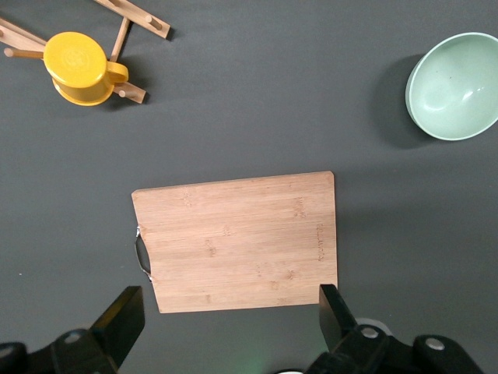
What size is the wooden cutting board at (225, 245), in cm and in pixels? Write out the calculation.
Real span ≈ 32.5 cm
Edge pixels: (148, 253), (336, 236)
Span in pixels = √((336 − 148)² + (253 − 236)²) = 189 px
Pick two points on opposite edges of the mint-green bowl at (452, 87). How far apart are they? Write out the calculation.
Real span ≈ 13.4 cm
Edge pixels: (451, 37), (451, 139)
Span in pixels = 139 − 37 = 102 px
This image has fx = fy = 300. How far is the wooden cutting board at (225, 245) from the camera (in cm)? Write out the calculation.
Depth = focal length × real span ÷ span in pixels = 300 × 32.5 ÷ 189 = 51.6 cm
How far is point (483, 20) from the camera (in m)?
0.419
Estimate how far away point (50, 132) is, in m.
0.489
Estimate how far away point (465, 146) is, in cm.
46.7
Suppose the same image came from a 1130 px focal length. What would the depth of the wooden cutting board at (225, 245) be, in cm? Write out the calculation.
Depth = focal length × real span ÷ span in pixels = 1130 × 32.5 ÷ 189 = 194.3 cm
